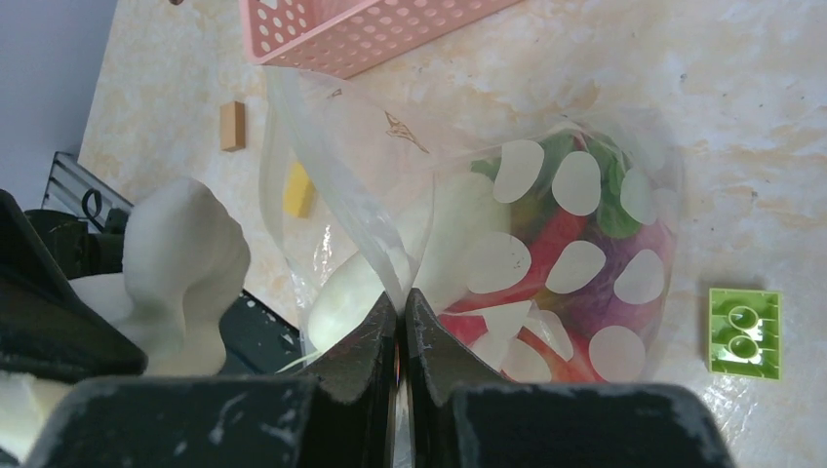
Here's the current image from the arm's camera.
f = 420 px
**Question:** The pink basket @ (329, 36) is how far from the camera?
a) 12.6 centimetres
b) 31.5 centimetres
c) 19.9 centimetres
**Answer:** b)

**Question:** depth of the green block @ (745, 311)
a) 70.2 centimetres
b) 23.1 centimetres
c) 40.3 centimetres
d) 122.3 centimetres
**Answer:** b)

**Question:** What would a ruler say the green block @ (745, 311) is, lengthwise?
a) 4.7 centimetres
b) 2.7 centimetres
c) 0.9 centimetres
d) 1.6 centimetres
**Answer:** a)

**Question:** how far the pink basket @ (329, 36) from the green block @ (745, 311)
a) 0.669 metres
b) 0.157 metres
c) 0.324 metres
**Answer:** c)

